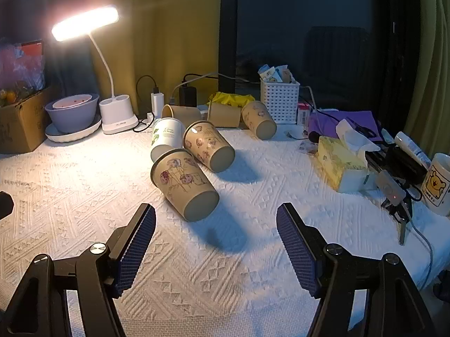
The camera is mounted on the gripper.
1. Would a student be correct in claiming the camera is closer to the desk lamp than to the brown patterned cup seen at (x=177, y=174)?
No.
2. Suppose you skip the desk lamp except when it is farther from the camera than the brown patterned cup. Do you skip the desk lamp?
No.
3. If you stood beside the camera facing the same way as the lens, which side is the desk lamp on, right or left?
Left.
